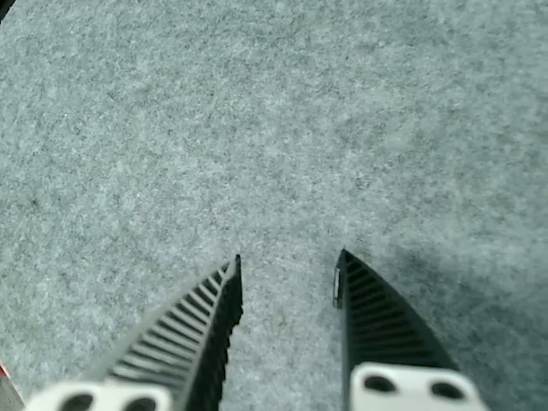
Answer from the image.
Prompt: Give me the range from the camera to the spot at (x=479, y=163). [centimeters]
Response: 14.9 centimetres.

Prompt: Is it more than 50 centimetres from the camera to the spot at (x=225, y=169)?
Response: No.

Prompt: What's the depth of the spot at (x=526, y=253) in this frame in centimeters?
Response: 13.5 centimetres.

Prompt: For this image, determine the depth of the spot at (x=345, y=213). [centimeters]
Response: 16.3 centimetres.

Prompt: How far back from the lens is the spot at (x=187, y=53) in centimeters?
Response: 22.6 centimetres.

Prompt: So how far away from us is the spot at (x=328, y=378) in this picture in centimeters?
Response: 14.8 centimetres.

Prompt: At what distance from the camera does the spot at (x=205, y=32) appear in centimeters?
Response: 22.5 centimetres.

